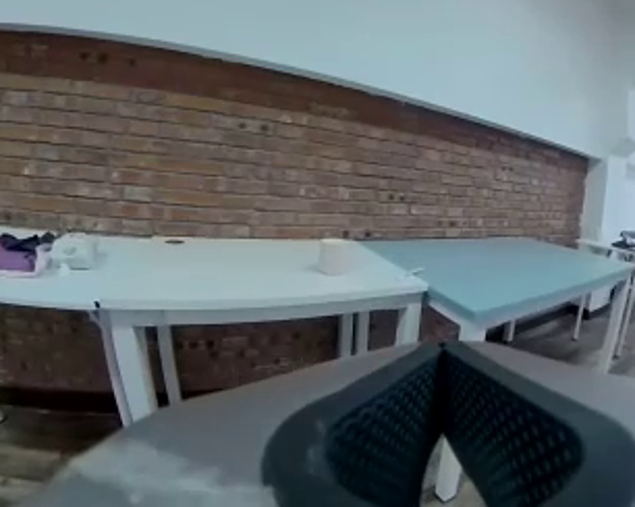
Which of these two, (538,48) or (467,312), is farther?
(538,48)

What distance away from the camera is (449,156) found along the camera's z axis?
1.393m

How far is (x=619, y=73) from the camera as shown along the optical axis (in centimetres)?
133.4

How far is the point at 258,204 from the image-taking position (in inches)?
48.35

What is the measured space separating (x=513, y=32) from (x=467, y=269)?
1.318m

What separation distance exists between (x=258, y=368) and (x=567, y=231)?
218.9 centimetres

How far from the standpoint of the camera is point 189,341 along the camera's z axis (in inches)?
51.67

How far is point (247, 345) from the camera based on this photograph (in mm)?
1381

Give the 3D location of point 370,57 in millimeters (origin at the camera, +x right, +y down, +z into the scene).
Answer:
(164, -743, 1042)

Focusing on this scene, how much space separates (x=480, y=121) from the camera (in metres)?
1.306

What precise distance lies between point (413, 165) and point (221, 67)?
2.977ft

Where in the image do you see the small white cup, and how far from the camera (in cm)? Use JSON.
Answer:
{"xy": [333, 256], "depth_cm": 88.5}

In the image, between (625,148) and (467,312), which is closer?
(467,312)

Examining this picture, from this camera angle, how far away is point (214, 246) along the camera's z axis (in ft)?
3.632

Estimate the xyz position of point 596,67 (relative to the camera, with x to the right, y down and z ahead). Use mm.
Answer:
(1942, -1296, 1373)

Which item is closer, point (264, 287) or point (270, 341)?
point (264, 287)

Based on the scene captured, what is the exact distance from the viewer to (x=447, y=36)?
3.542ft

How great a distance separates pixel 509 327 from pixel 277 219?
1.524m
